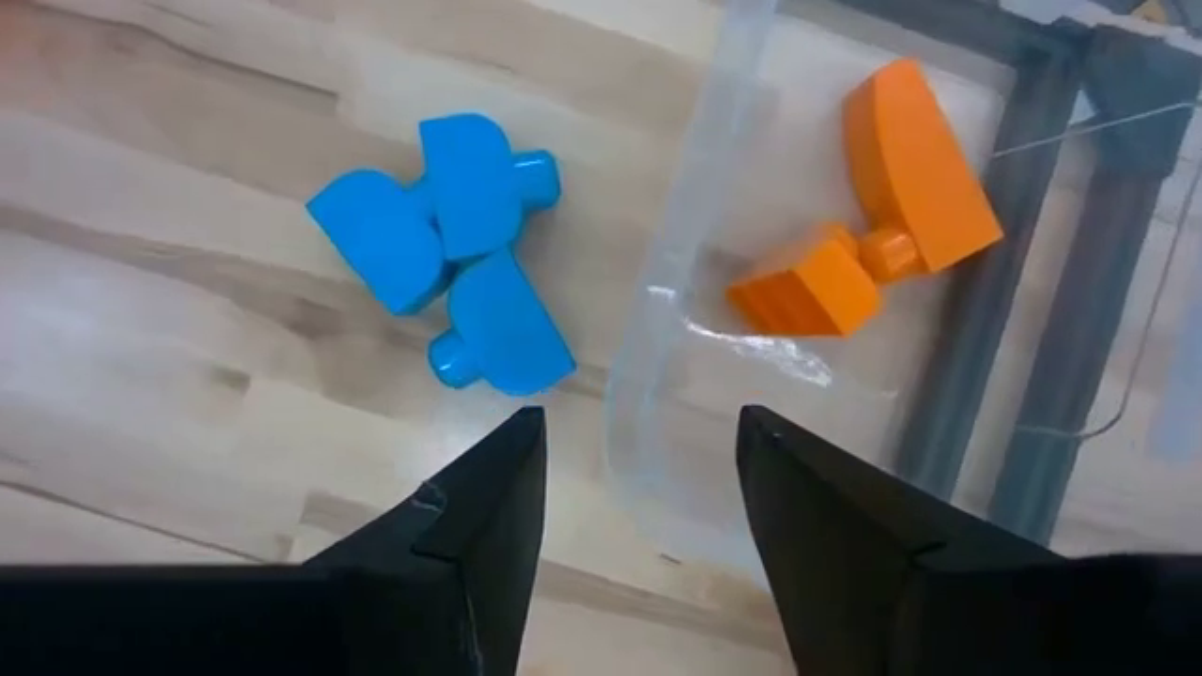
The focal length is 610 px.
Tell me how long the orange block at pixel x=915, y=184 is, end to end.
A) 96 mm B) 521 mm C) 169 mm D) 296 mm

A

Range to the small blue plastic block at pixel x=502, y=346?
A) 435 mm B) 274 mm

B

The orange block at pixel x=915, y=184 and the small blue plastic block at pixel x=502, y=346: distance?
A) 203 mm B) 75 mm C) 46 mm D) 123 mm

A

